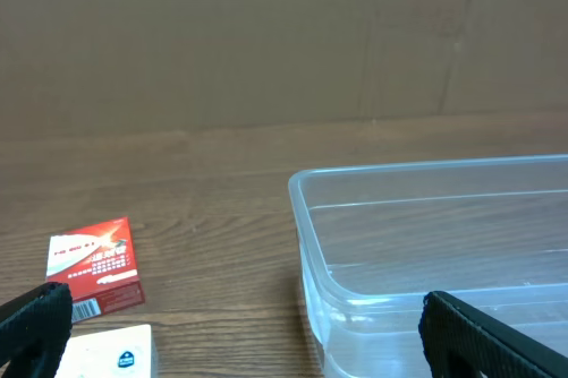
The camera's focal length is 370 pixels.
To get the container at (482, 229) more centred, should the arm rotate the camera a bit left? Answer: No
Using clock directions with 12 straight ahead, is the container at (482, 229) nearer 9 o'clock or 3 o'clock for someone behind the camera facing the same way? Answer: 3 o'clock
